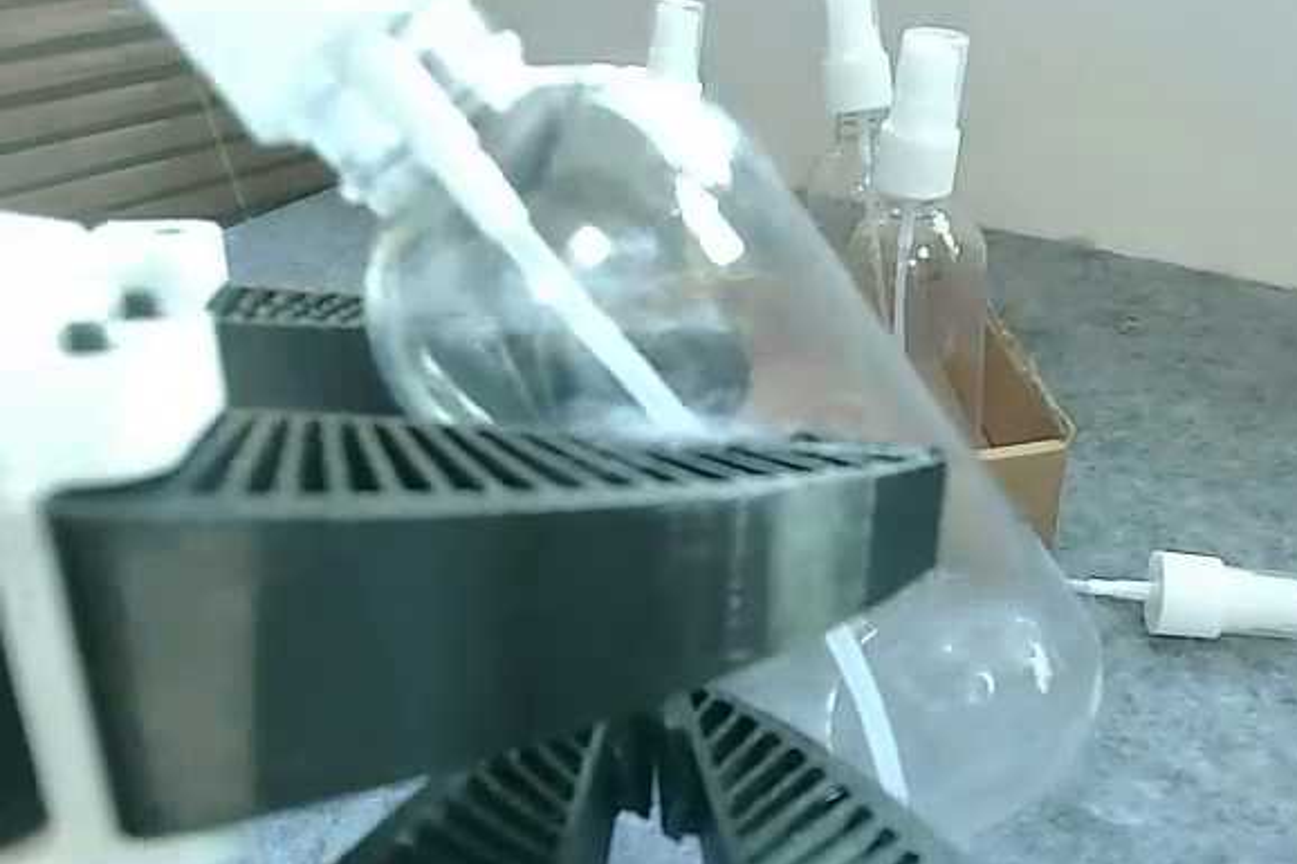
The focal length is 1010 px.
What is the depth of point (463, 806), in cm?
9.4
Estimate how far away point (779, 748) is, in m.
0.108
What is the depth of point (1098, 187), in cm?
46.2
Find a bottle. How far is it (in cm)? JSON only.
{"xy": [921, 252], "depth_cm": 28.5}
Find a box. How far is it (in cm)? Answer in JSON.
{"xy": [1024, 423], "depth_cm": 30.7}
